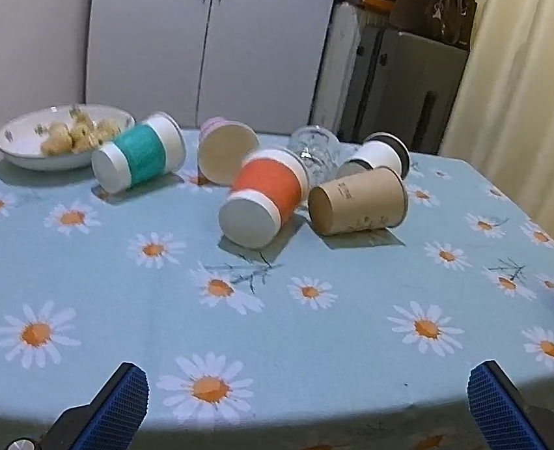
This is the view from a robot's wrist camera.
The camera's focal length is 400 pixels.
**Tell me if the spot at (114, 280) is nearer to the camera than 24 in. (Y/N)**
Y.

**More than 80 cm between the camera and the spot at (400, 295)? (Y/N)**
N.

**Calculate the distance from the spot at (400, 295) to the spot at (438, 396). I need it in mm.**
113 mm.

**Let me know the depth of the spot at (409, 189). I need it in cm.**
55.8 cm.

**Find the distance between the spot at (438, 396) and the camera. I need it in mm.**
250 mm.

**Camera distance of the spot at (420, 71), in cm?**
123.3 cm.

